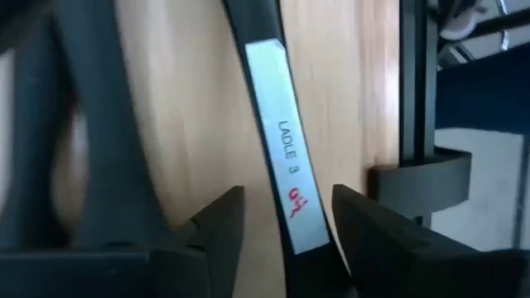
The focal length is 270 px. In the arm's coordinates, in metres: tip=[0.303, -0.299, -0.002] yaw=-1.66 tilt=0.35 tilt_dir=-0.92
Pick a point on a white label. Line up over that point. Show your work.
White label: pixel (266, 50)
Where the gripper would land: (276, 186)
Gap right in the picture ≈ -0.014 m
Gap up in the picture ≈ 0.054 m
Picture right, in the arm's axes = (cos(yaw), sin(yaw)) = (cos(-1.66), sin(-1.66)) = (-0.089, -0.996)
Picture up, in the arm's axes = (-sin(yaw), cos(yaw)) = (0.996, -0.089)
Move = gap right × picture right + gap up × picture up = -0.014 × (-0.089, -0.996) + 0.054 × (0.996, -0.089) = (0.055, 0.009) m
New position = tip + move = (0.303, -0.299) + (0.055, 0.009) = (0.358, -0.290) m
Length of the move = √(0.055² + 0.009²) = 0.056 m
Lined up before the move (within 0.02 m)? 0.056 ≥ 0.02, so no
